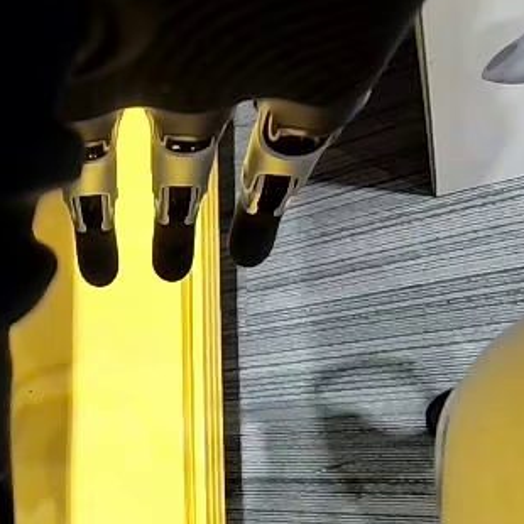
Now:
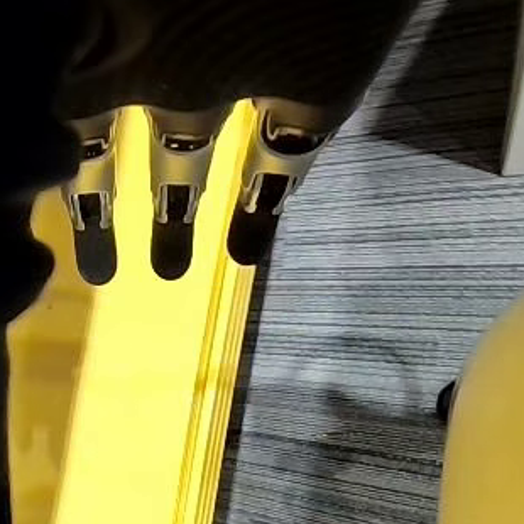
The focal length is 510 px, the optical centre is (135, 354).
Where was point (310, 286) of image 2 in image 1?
[279, 327]
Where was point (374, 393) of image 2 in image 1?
[363, 420]
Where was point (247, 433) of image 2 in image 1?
[248, 480]
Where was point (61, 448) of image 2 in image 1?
out of view
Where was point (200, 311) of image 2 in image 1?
[176, 372]
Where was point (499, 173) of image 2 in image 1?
[433, 194]
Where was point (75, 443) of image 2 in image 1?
[76, 523]
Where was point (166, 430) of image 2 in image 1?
[164, 494]
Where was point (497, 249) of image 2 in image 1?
[448, 263]
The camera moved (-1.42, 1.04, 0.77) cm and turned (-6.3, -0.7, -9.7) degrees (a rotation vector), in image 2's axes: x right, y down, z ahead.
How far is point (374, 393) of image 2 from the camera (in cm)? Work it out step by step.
Match in image 1: (363, 420)
Lens distortion: small
Corrected for the turn = (363, 420) rotated by (6.3, 0.7, 9.7) degrees = (358, 402)
Disparity in x = 358 - 374 = -16 px
Pixels from centre = 358 - 135 = 223 px
Depth = (focal length · move right - pixels from centre · move ahead) / disparity = (510 · (-1.42) - 223 · 0.77) / (-16) = (-724.2 - 171.71) / (-16) = -895.91 / (-16) = 56.0 cm
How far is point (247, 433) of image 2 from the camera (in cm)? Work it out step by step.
Match in image 1: (248, 480)
Lens distortion: small
Corrected for the turn = (248, 480) rotated by (6.3, 0.7, 9.7) degrees = (234, 440)
Disparity in x = 234 - 247 = -13 px
Pixels from centre = 234 - 135 = 99 px
Depth = (focal length · move right - pixels from centre · move ahead) / disparity = (510 · (-1.42) - 99 · 0.77) / (-13) = (-724.2 - 76.23) / (-13) = -800.43 / (-13) = 61.6 cm
